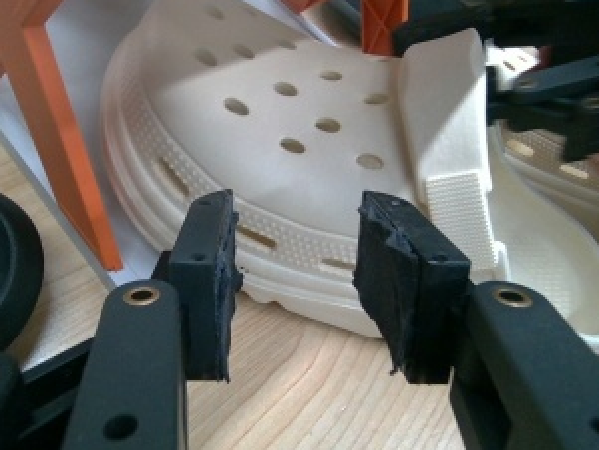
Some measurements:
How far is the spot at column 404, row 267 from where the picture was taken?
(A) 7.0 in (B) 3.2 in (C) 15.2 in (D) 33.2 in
B
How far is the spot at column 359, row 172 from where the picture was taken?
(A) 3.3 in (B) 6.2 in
B
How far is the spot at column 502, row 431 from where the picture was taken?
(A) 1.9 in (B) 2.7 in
B
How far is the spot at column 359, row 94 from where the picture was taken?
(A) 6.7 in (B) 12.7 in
A
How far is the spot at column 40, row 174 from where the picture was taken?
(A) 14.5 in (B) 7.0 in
B
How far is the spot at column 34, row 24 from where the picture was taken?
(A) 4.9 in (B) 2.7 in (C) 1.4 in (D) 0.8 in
A
